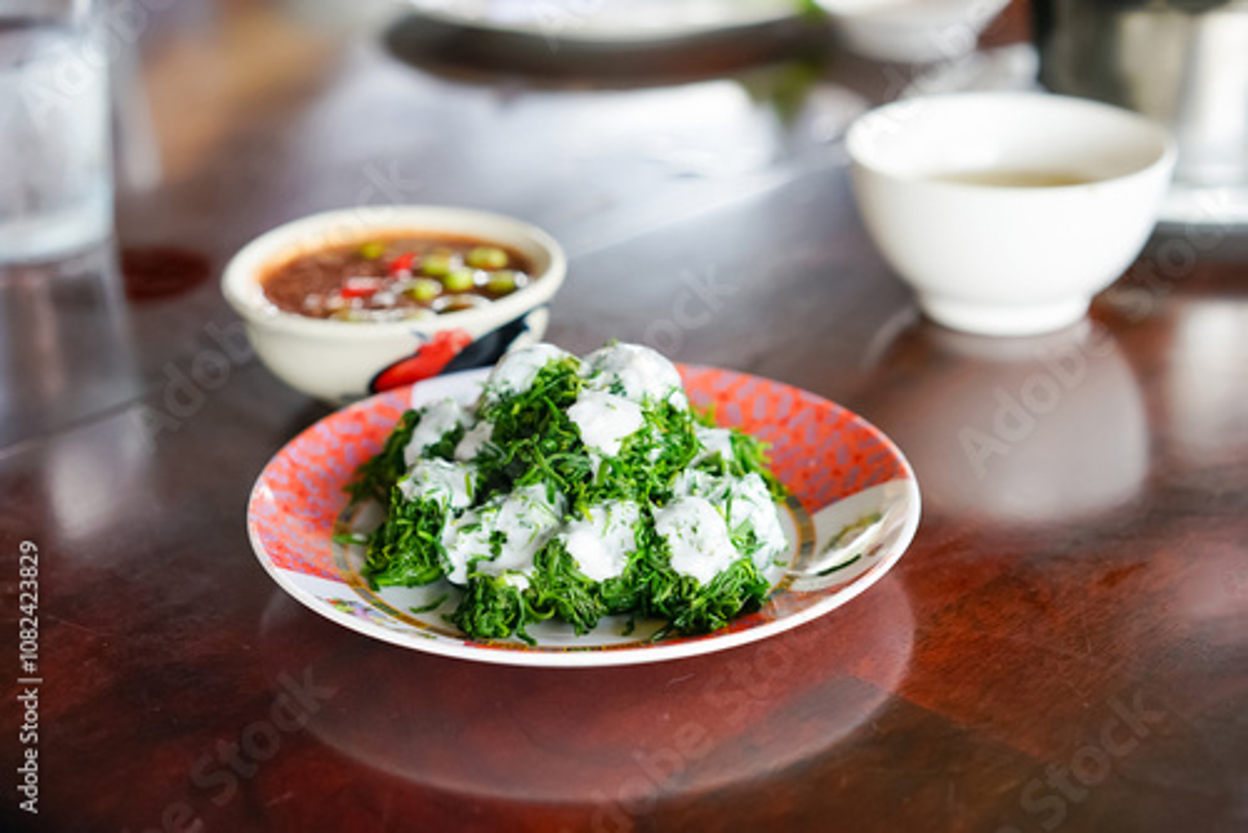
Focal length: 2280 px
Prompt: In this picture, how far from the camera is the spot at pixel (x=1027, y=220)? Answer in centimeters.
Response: 86.8 cm.

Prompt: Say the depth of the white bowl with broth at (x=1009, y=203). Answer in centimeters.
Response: 86.6 cm.

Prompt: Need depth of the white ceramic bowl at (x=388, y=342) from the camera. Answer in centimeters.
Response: 81.2 cm.

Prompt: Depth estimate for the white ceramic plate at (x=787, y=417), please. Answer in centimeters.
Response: 79.8 cm.

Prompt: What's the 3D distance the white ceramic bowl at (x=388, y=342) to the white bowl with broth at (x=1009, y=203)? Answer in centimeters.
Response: 24.3 cm.

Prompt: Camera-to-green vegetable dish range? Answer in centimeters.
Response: 70.2 cm.

